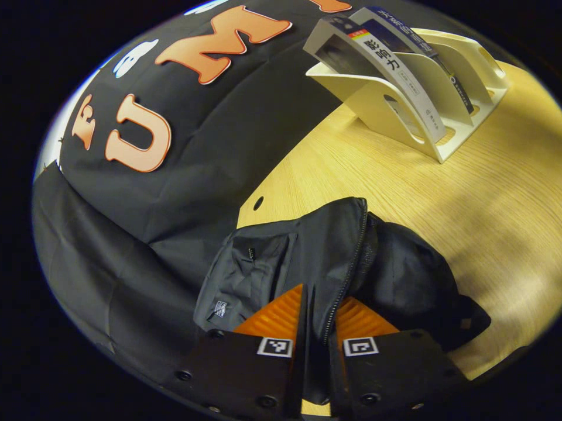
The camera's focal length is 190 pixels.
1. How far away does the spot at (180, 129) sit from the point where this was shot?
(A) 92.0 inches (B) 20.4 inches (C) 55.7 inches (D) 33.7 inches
(B)
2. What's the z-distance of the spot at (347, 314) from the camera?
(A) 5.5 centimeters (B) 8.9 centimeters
(B)
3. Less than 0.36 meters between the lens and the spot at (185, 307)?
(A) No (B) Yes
(A)
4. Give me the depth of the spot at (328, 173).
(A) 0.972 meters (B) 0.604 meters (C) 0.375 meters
(C)
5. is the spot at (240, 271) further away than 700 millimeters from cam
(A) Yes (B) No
(B)
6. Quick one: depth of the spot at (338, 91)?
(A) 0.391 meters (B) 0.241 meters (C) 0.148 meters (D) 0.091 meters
(B)
